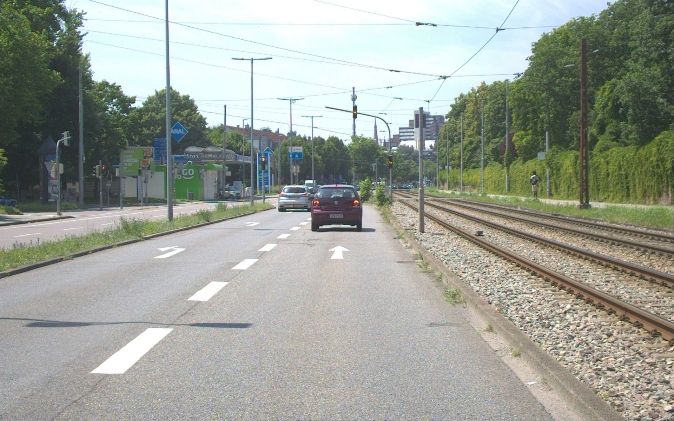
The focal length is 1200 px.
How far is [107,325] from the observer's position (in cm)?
1238

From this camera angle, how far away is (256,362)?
991cm

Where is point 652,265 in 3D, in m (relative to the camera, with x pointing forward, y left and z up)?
(20.35, -5.37, -1.00)

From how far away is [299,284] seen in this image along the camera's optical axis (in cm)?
1755

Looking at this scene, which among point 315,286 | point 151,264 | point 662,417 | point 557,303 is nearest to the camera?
point 662,417

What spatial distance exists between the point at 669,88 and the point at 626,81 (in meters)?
11.4

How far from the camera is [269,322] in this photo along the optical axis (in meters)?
12.6

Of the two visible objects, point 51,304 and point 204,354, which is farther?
point 51,304

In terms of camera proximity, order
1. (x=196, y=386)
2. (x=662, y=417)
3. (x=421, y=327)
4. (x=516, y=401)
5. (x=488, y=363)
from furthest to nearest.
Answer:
(x=421, y=327), (x=488, y=363), (x=196, y=386), (x=516, y=401), (x=662, y=417)

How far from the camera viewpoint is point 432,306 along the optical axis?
14.4 m

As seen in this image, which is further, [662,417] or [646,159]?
[646,159]

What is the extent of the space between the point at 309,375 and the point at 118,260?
13979mm

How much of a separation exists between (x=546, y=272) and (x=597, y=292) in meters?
3.87

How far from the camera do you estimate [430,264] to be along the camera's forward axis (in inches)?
858

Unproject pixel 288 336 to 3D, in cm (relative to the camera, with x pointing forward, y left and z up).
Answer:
(1159, 45, -124)

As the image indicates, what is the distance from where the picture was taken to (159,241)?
96.1 feet

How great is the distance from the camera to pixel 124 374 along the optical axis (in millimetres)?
9258

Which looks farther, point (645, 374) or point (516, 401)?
point (645, 374)

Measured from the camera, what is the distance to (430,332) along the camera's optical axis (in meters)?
11.9

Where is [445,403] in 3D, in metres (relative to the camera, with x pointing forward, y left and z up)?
(8.15, -0.75, -1.33)

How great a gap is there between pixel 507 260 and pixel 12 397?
1445 cm

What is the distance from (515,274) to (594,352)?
839cm

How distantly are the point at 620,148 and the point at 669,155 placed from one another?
11214mm
